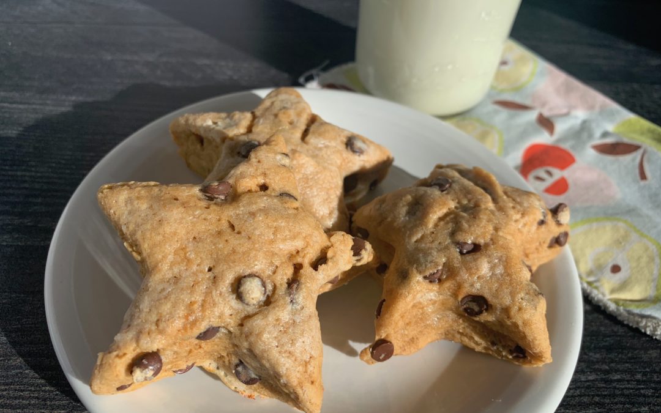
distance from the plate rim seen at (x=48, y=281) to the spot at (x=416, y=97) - 7.2 inches
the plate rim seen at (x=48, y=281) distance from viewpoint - 9.7 inches
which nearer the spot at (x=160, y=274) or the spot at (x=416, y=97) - the spot at (x=160, y=274)
